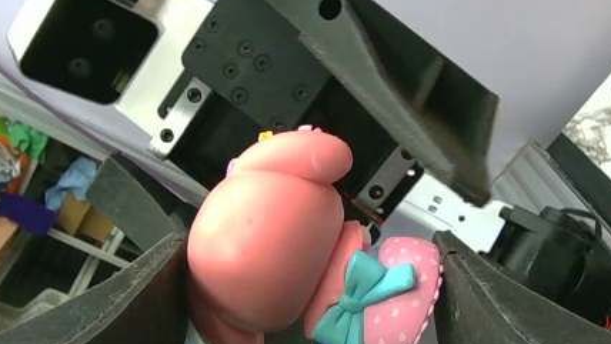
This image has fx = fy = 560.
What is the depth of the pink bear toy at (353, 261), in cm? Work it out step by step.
True size ≈ 5.7 cm
Edges: (191, 229), (441, 279)
Size in pixels = √((441 − 191)² + (279 − 229)²) = 255 px
Distance from the camera = focal length × true size ÷ size in pixels = 560 × 5.7 ÷ 255 = 12.5 cm
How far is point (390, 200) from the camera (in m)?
0.221
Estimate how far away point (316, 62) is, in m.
0.202
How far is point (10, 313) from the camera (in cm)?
222.8
